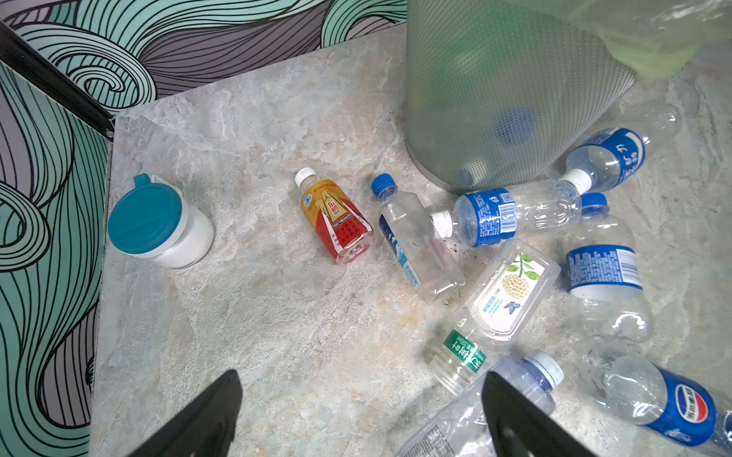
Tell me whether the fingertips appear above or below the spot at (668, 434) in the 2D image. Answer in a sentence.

In the 2D image, the fingertips are above the spot at (668, 434).

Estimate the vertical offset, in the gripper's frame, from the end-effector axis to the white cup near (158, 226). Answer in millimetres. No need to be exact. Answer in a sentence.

It's 35 millimetres down in the gripper's frame.

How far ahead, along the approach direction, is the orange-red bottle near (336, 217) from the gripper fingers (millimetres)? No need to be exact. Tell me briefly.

Approx. 220 millimetres.

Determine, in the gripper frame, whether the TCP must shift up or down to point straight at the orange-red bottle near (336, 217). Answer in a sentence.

You'd move down.

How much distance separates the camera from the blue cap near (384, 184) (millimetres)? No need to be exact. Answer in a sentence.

Its depth is about 335 millimetres.

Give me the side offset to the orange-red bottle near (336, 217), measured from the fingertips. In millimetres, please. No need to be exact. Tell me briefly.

Probably 25 millimetres to the left.

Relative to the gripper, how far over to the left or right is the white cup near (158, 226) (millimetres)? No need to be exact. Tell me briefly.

Around 228 millimetres to the left.

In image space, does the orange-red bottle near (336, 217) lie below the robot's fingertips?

No.

